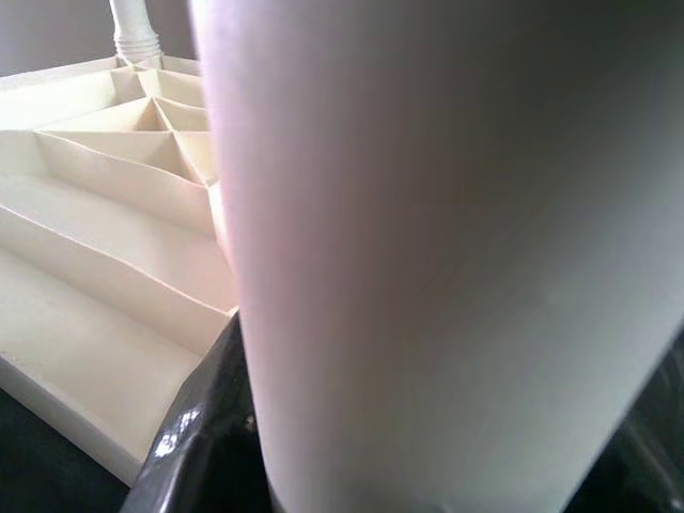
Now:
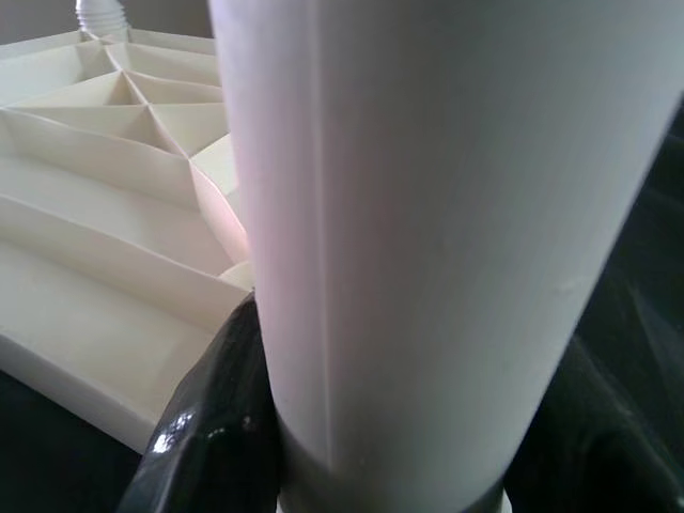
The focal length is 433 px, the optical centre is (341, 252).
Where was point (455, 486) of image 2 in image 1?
out of view
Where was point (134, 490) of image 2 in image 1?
on the gripper
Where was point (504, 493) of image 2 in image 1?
out of view
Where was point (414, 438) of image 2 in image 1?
out of view
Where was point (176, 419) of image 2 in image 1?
on the gripper
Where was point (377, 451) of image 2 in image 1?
out of view
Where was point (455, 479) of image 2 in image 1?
out of view
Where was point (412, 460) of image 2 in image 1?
out of view
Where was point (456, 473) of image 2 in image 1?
out of view
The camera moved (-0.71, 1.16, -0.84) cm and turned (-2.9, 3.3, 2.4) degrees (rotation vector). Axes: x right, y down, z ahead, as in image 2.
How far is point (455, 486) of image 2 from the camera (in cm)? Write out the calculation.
Same point in image 1: out of view, so can't triangulate
Depth ≈ 5.7 cm
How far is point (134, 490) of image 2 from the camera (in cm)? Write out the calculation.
Same point in image 1: it moves with the camera, so can't triangulate
Depth ≈ 5.6 cm
